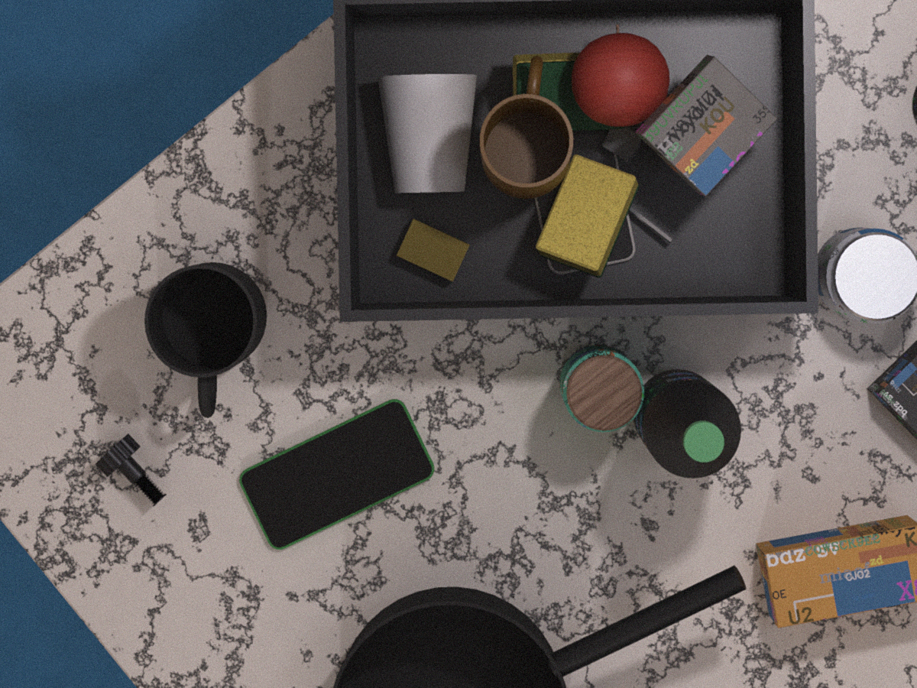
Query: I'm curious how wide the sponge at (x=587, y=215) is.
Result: approximately 0.06 metres
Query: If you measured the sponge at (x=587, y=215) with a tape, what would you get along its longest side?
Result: approximately 0.09 metres
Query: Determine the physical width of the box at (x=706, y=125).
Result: approximately 0.09 metres
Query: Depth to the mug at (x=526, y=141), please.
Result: approximately 2.40 metres
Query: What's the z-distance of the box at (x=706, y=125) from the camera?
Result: approximately 2.34 metres
